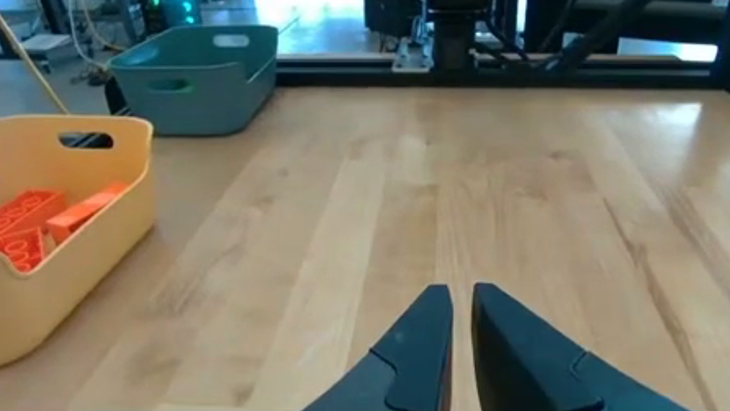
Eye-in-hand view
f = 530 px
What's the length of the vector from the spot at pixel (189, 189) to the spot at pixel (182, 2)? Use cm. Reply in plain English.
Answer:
The distance separating the spot at pixel (189, 189) and the spot at pixel (182, 2) is roughly 473.2 centimeters.
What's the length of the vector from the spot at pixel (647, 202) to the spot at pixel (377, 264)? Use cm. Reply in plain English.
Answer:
The distance separating the spot at pixel (647, 202) and the spot at pixel (377, 264) is roughly 23.6 centimeters.
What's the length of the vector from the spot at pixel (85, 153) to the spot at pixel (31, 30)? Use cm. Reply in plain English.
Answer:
The distance separating the spot at pixel (85, 153) and the spot at pixel (31, 30) is roughly 514.9 centimeters.
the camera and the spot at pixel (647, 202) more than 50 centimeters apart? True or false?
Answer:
False.
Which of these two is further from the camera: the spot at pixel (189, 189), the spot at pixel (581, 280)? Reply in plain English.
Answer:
Of the spot at pixel (189, 189) and the spot at pixel (581, 280), the more distant from the viewpoint is the spot at pixel (189, 189).
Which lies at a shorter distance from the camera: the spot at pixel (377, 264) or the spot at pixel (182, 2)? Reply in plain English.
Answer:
Comparing how far the spot at pixel (377, 264) and the spot at pixel (182, 2) are from the camera, the nearer is the spot at pixel (377, 264).
